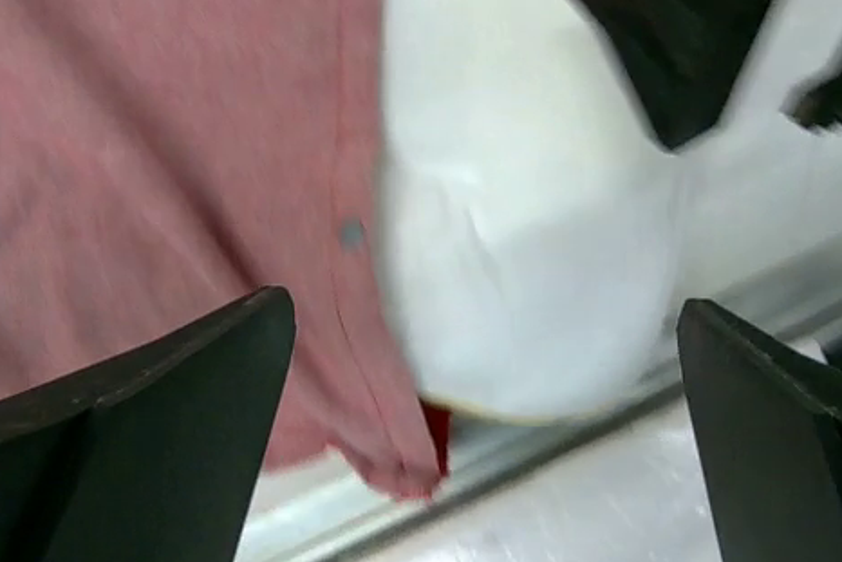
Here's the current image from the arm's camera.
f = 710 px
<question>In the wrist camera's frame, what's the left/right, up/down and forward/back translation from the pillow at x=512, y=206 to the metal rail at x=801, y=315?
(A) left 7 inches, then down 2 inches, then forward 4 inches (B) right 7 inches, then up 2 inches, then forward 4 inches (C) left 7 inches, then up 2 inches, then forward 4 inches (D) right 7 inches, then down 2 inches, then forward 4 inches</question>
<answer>(D)</answer>
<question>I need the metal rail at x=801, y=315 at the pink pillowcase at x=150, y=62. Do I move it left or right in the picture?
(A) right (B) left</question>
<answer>(B)</answer>
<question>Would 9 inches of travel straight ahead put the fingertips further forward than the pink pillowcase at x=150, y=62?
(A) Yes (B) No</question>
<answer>(A)</answer>
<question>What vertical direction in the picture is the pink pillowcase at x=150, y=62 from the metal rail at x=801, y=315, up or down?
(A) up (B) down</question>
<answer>(A)</answer>
